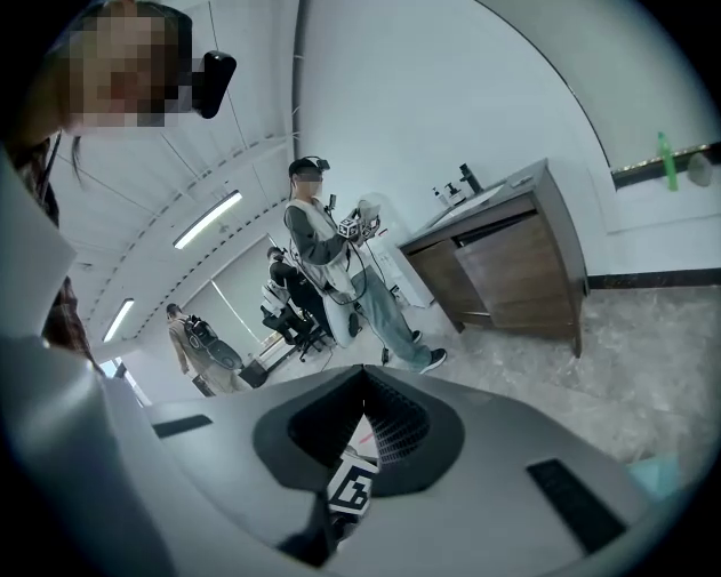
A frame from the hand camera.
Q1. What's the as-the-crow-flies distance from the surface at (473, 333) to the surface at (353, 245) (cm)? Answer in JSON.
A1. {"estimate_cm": 100.0}

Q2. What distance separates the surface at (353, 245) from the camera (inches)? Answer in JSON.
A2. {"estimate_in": 37.8}

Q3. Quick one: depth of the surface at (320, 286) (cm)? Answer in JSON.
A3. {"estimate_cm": 105.5}

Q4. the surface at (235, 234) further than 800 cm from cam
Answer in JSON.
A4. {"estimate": false}

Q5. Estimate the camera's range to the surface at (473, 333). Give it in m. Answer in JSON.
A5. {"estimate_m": 1.052}

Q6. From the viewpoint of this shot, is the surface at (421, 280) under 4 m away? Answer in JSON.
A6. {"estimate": true}

